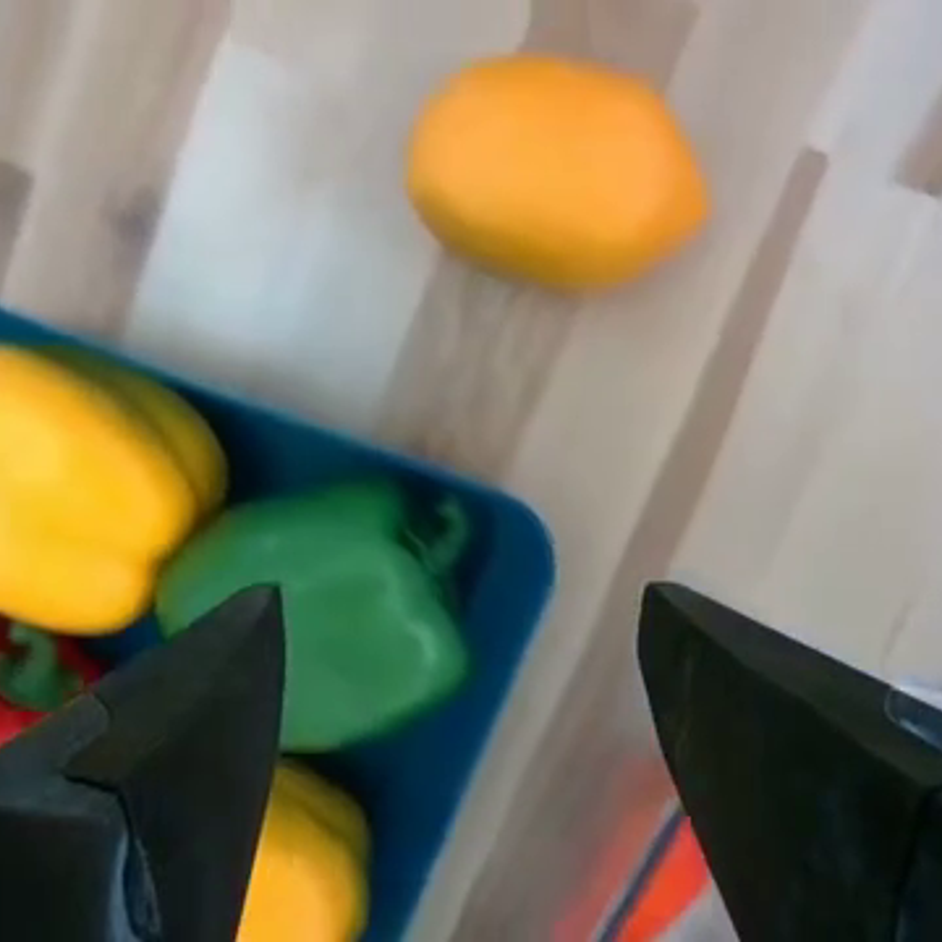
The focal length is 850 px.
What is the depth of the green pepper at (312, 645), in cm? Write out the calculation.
Actual size ~ 6.7 cm
Opposite edges: (312, 493), (312, 749)
Apparent size = 749 - 493 = 256 px
Distance = focal length * actual size / apparent size = 850 * 6.7 / 256 = 22.2 cm
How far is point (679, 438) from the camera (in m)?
0.270
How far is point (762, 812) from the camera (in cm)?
7.8
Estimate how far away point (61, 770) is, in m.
0.061
